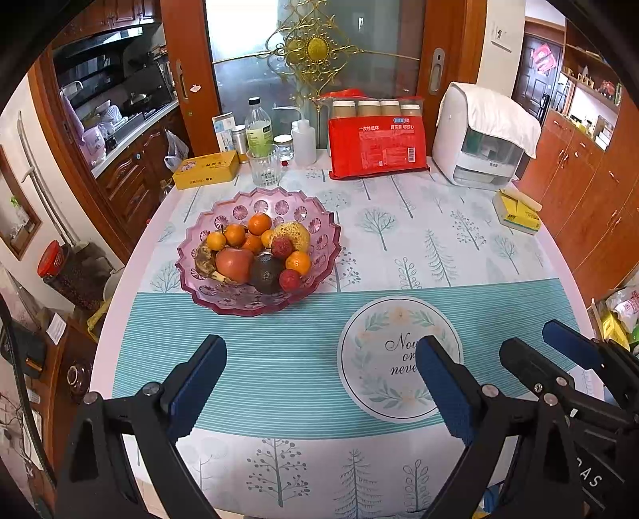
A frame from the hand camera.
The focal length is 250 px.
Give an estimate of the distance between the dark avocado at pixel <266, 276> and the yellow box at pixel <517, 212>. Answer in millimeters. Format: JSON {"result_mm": 626}
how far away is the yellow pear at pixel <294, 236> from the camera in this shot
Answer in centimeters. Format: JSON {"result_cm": 39.2}
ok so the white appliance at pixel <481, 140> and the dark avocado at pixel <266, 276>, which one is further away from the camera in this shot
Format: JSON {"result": "white appliance"}
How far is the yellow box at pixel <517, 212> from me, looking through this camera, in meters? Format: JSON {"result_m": 0.472}
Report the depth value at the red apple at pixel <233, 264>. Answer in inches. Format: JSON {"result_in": 14.6}
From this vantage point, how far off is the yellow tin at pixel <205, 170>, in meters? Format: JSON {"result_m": 0.580}
